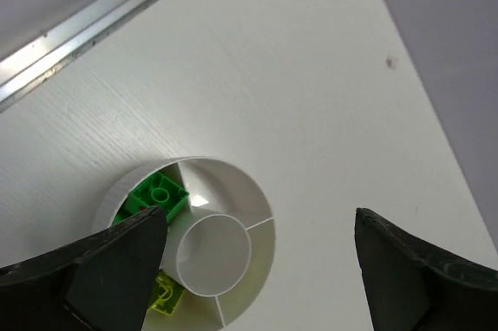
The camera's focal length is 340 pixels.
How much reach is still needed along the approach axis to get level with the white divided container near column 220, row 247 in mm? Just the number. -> 53
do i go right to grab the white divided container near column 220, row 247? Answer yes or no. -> no
